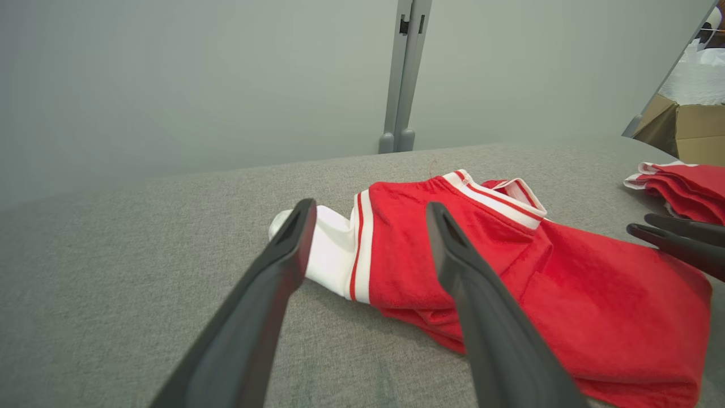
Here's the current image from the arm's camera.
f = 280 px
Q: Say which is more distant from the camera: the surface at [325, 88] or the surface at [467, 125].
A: The surface at [467, 125]
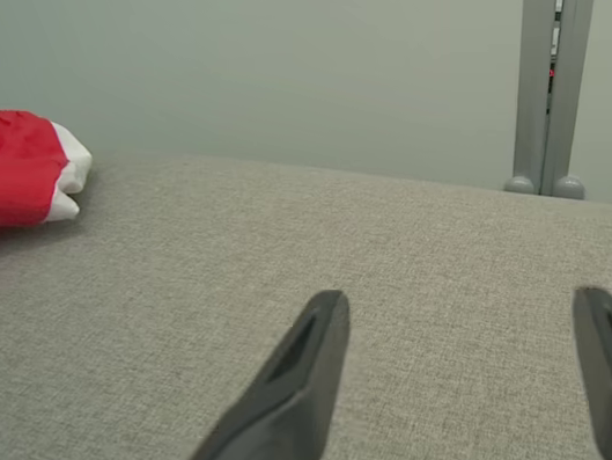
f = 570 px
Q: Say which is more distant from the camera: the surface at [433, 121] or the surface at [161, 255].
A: The surface at [433, 121]
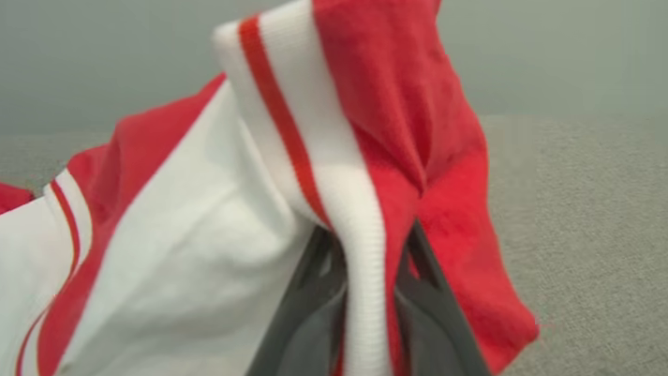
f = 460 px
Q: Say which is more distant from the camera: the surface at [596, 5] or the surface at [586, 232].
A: The surface at [596, 5]
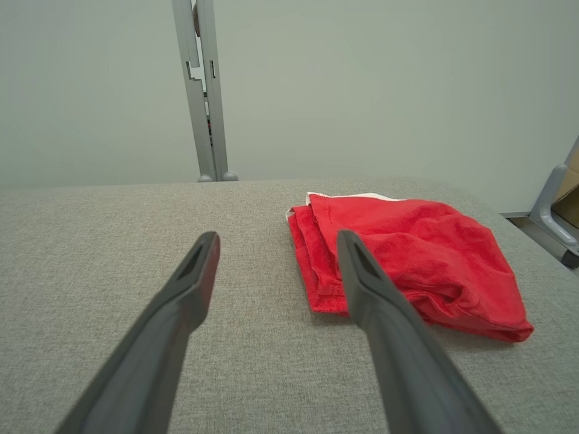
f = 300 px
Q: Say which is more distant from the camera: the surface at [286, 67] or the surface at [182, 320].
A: The surface at [286, 67]
